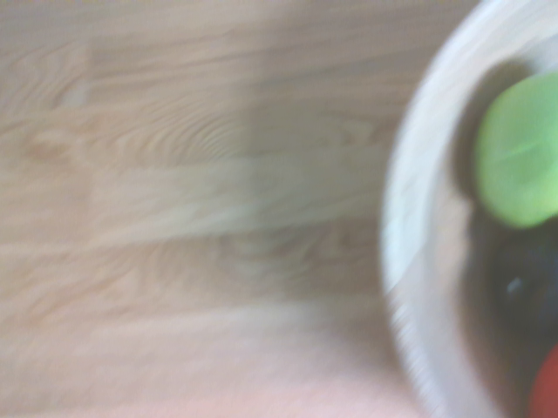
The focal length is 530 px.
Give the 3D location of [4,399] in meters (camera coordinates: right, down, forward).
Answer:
(-0.176, 0.125, 0.340)

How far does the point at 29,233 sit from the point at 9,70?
0.119 meters

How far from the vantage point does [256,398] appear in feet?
1.104

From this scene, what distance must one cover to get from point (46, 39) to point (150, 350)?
230 millimetres

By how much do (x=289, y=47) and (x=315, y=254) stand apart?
0.149 metres

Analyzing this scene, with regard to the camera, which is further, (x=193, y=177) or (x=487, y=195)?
(x=193, y=177)

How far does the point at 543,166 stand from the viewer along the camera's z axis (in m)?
0.269

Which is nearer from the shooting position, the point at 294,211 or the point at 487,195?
the point at 487,195

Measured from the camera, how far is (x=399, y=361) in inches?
13.24

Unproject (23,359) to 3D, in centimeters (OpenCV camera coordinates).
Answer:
(-16.5, 10.0, 34.4)

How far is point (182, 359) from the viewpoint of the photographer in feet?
1.121

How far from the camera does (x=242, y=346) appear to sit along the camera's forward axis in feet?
1.123

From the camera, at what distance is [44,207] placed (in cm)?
36.0

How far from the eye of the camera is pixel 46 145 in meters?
0.368

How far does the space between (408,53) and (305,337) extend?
209 mm

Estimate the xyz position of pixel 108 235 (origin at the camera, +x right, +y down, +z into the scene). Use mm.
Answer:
(-115, 21, 356)

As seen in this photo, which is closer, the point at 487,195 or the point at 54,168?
the point at 487,195

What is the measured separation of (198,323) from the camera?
345mm

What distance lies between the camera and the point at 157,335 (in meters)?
0.344

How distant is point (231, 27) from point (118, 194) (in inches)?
5.65

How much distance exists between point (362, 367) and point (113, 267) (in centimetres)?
17.4
